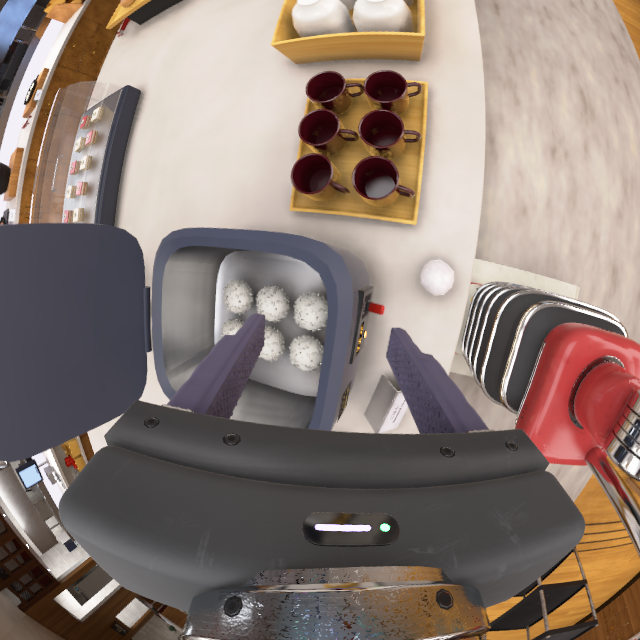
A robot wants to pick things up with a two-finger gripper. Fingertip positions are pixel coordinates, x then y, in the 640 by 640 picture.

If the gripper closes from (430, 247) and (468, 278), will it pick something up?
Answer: No

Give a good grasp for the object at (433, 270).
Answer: [[426, 296], [446, 256]]

